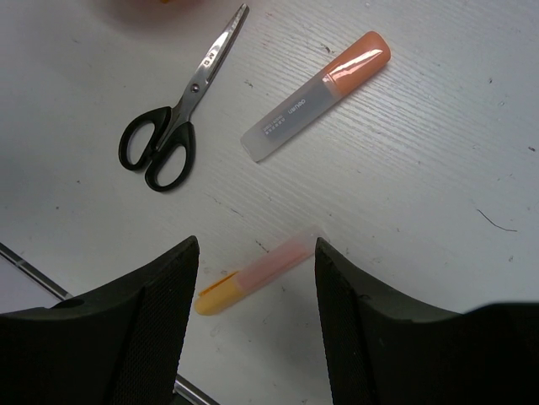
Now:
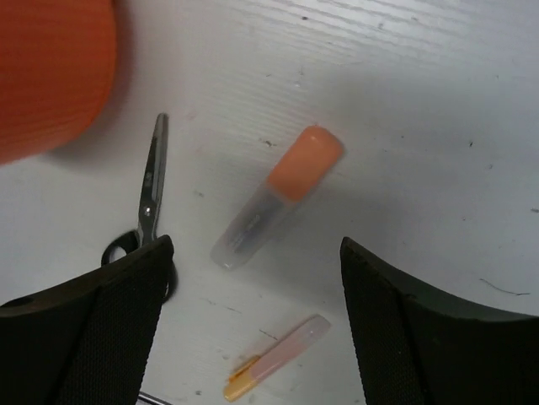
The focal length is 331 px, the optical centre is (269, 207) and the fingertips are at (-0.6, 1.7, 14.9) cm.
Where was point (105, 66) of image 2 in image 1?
out of view
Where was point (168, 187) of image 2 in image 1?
[223, 71]
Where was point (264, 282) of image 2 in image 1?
[279, 182]
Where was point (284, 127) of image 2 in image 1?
[345, 36]
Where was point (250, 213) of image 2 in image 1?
[297, 98]
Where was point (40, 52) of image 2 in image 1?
out of view
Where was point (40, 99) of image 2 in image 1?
out of view
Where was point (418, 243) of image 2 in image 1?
[431, 163]
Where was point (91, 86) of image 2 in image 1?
out of view
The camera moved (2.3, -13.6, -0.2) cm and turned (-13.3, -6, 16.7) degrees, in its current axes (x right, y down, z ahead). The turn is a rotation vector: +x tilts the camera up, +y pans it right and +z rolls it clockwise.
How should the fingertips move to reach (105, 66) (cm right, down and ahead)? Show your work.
In image 1: out of view, so can't triangulate
Depth ≈ 17.3 cm
Right of the camera ≈ -8.7 cm
Down from the camera ≈ -7.5 cm
Offset = (right, down, depth) − fingertips = (-8.7, -7.5, 17.3) − (-0.6, 1.7, 14.9) = (-8.1, -9.2, 2.4) cm
Would the fingertips close on that exact spot? no
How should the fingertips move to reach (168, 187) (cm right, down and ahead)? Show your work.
In image 1: (223, 71)
Lens distortion: small
Corrected for the turn = (223, 71) rotated by (13.3, 6, -16.7) degrees = (201, -9)
Disparity in y = -9 − 187 = -196 px
Pixels from centre = -9 − 207 = -216 px
Depth = (focal length × move down − pixels from centre × move ahead) ÷ disparity = (331 × (-13.6) − (-216) × (-0.2)) ÷ (-196) = (-4501.6 − 43.2) ÷ (-196) = -4544.8 ÷ (-196) = 23.2 cm
Right of the camera = (x − centre x) × depth ÷ focal length = (168 − 269) × 23.2 ÷ 331 = -7.1 cm
Down from the camera = (y − centre y) × depth ÷ focal length = (187 − 207) × 23.2 ÷ 331 = -1.4 cm
Offset = (right, down, depth) − fingertips = (-7.1, -1.4, 23.2) − (-0.6, 1.7, 14.9) = (-6.5, -3.1, 8.3) cm
Would the fingertips close on that exact spot? no
